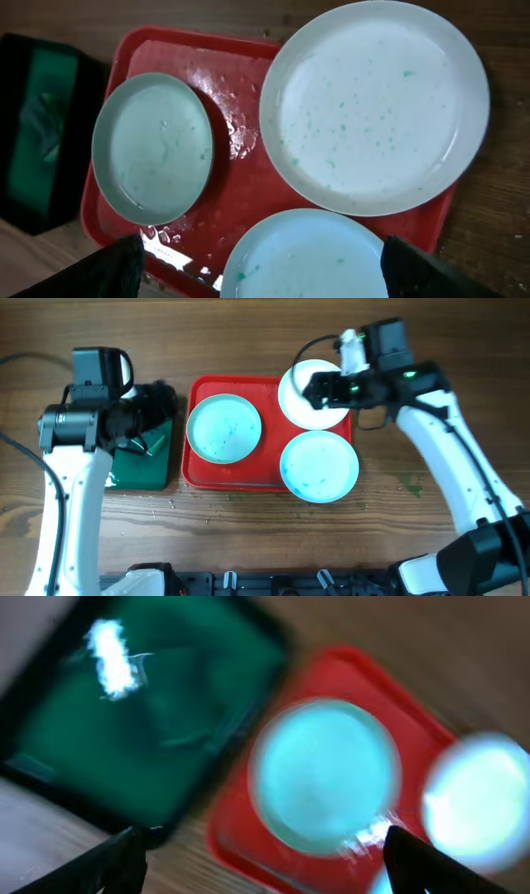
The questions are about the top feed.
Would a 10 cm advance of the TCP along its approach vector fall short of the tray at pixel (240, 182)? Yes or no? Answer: yes
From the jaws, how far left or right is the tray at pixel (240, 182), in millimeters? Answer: left 26 mm
